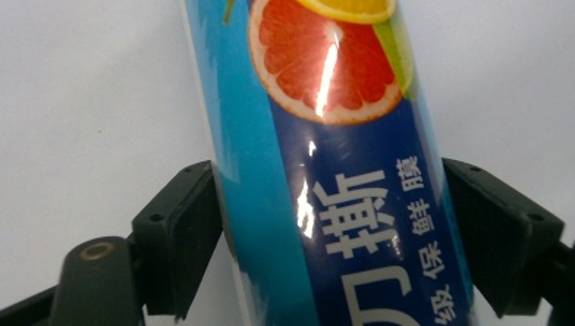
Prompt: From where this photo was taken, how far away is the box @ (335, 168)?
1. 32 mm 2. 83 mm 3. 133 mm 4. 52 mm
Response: 4.

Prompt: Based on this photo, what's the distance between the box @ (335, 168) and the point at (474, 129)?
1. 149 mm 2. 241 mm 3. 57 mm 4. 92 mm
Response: 4.

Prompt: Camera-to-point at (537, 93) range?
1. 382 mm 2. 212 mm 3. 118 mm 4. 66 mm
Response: 3.

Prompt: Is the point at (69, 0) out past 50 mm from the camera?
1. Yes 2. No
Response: 1.

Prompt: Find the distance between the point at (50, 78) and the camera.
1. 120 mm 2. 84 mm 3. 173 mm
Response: 1.

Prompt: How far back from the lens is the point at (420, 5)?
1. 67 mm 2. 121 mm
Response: 2.

